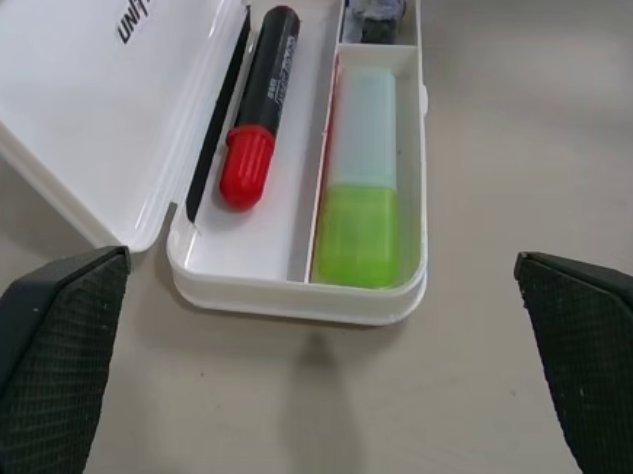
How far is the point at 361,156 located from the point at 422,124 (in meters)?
0.032

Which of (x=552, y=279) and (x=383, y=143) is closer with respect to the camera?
(x=552, y=279)

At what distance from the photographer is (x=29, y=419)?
62 mm

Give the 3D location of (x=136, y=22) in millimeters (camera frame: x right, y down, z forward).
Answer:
(-66, -79, 207)

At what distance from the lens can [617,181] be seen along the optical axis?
22.8cm

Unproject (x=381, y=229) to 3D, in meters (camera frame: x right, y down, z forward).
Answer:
(0.022, -0.003, 0.198)

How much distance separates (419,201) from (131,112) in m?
0.107

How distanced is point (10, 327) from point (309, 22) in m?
0.257

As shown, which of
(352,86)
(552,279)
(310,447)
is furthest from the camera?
(352,86)

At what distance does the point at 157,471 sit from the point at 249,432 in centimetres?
2.8

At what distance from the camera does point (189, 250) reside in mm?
206

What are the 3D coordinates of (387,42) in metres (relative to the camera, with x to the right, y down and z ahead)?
(0.033, -0.089, 0.265)

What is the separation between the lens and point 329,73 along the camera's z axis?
0.268m

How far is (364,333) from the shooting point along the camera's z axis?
18.9 cm

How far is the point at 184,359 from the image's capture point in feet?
0.602

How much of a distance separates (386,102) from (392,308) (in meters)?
0.094

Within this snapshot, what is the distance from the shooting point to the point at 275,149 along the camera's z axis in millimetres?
238

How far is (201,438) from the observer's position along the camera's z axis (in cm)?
17.0

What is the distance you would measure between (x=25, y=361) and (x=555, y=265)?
76 millimetres

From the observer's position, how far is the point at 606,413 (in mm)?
78

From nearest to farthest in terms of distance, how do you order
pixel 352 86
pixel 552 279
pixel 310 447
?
pixel 552 279 < pixel 310 447 < pixel 352 86

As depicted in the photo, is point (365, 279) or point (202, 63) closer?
point (365, 279)

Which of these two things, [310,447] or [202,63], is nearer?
[310,447]
